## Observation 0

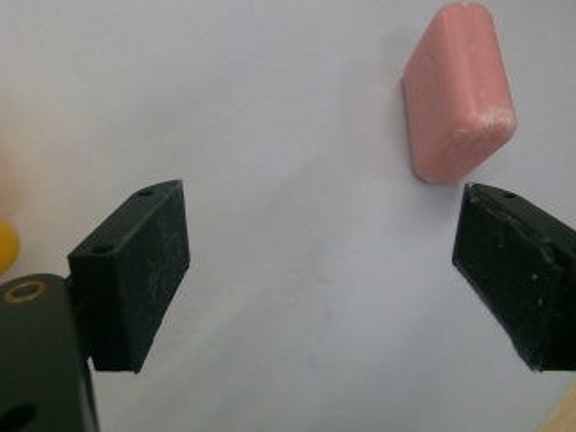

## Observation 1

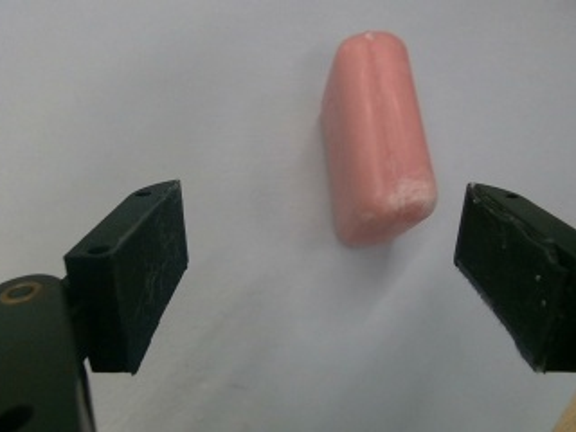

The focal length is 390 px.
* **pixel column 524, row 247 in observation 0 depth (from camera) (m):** 0.080
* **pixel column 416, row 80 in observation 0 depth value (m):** 0.211
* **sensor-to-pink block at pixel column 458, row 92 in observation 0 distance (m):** 0.172
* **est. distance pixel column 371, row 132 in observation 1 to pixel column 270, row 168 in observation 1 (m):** 0.065
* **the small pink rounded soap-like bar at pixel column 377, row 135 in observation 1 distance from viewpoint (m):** 0.139
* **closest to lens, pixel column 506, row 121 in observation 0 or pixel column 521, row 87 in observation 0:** pixel column 506, row 121 in observation 0
